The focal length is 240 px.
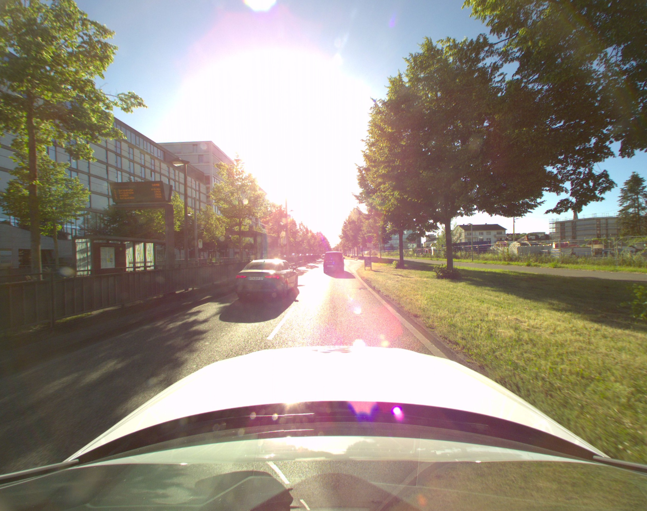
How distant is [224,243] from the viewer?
54.7 meters

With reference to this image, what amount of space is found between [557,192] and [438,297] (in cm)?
508

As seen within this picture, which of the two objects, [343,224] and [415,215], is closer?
[415,215]

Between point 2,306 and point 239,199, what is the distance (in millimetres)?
11217

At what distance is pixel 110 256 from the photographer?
18.6 m

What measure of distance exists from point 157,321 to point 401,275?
12821 millimetres

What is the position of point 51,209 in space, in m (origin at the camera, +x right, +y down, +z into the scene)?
(-17.09, -2.70, 14.94)

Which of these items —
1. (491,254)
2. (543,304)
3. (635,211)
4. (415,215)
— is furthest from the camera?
(635,211)

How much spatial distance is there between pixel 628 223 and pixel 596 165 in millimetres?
87107

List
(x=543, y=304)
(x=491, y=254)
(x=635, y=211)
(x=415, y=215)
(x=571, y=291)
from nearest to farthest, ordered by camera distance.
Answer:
(x=543, y=304), (x=571, y=291), (x=415, y=215), (x=491, y=254), (x=635, y=211)

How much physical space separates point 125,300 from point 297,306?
13.9 ft

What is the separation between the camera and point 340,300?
26.8 ft

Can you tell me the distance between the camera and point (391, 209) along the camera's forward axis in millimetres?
15383

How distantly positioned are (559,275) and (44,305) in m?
18.2

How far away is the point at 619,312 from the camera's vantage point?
5.39 meters

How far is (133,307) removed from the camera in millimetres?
5870

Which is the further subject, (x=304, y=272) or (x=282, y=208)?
(x=282, y=208)

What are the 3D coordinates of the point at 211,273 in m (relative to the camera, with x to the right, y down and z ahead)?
(-4.76, 0.79, 9.86)

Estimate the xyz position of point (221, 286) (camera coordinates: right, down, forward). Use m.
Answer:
(-4.58, 1.36, 10.38)

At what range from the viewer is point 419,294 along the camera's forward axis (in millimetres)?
7865

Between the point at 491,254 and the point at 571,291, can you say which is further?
the point at 491,254

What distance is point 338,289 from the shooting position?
10.8 metres

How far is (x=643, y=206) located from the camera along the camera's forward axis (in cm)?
5799
